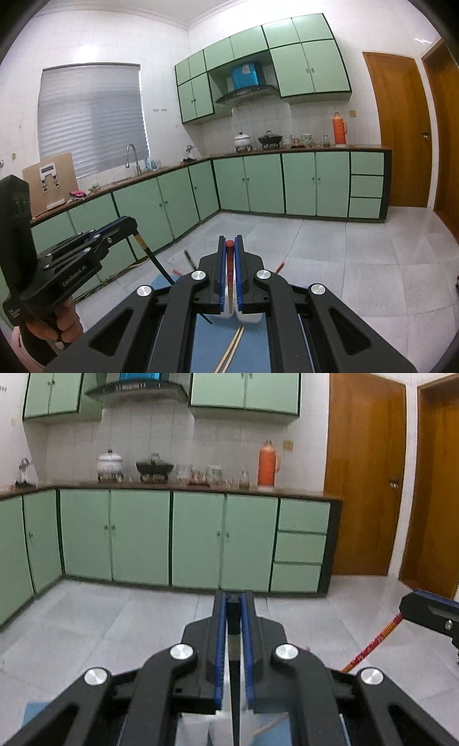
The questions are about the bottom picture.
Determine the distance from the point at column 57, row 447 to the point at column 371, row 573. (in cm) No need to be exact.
339 cm
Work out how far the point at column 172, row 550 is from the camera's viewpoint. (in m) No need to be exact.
1.90 m
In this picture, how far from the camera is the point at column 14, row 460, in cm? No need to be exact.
167 cm
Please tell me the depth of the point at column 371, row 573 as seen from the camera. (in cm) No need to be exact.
259 cm
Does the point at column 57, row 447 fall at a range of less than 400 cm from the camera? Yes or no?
yes
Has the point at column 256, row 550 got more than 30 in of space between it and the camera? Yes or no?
yes
